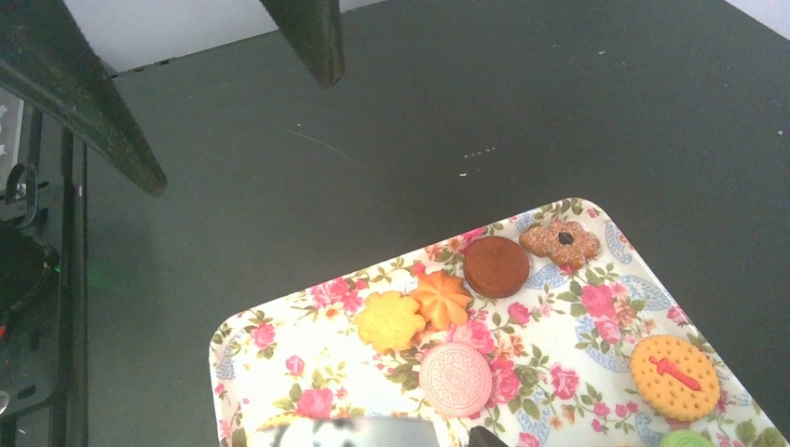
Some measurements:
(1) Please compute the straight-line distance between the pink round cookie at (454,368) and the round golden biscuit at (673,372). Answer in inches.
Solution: 5
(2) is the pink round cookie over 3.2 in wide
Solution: No.
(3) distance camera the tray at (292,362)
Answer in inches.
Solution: 10
